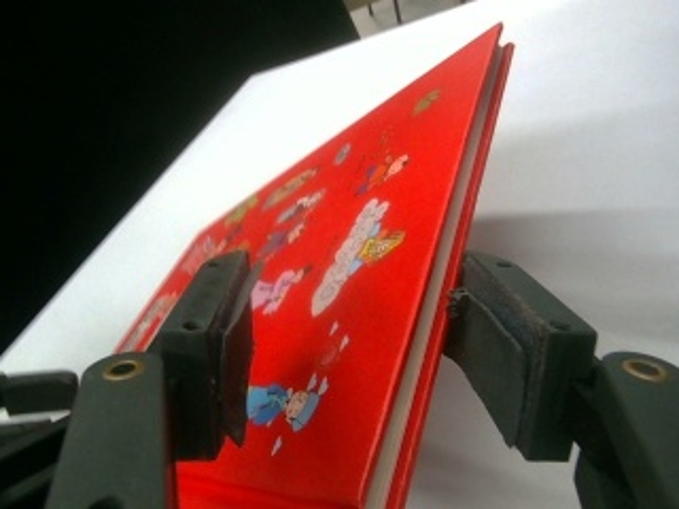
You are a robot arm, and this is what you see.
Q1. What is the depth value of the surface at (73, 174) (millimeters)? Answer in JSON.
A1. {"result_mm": 1076}

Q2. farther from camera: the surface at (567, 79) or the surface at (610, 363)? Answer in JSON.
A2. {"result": "surface at (567, 79)"}

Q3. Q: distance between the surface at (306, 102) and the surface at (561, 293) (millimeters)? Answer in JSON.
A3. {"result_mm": 325}

